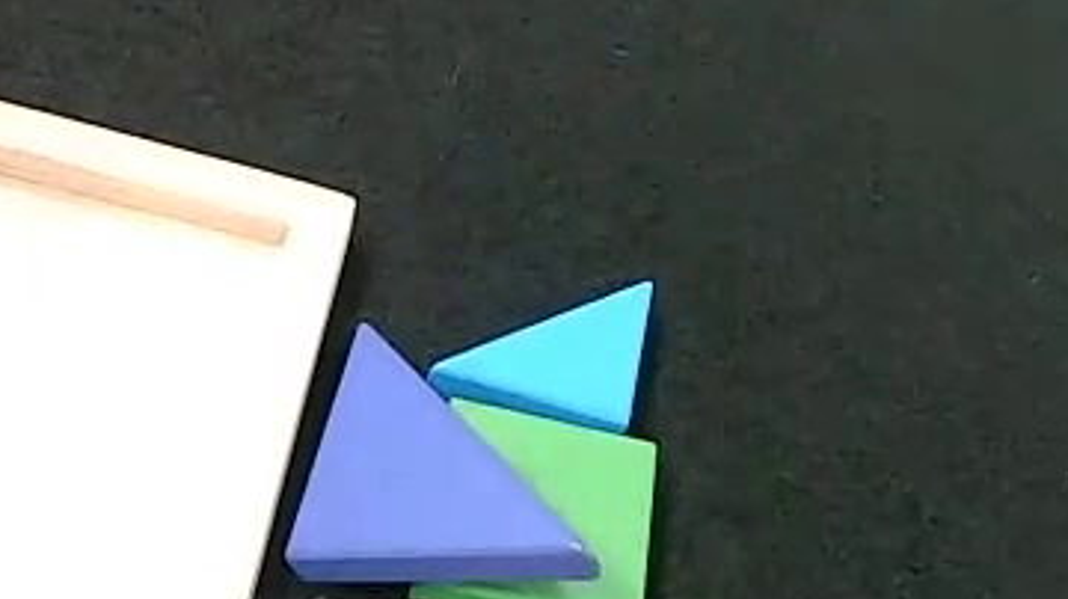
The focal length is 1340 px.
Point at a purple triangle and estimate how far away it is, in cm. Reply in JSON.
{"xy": [413, 502], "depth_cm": 20.3}
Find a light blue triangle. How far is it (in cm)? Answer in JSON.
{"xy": [565, 369], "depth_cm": 22.6}
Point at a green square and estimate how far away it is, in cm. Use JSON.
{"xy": [591, 475], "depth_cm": 21.6}
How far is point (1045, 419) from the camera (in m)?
0.250
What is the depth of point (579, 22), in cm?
28.3
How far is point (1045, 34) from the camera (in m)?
0.310
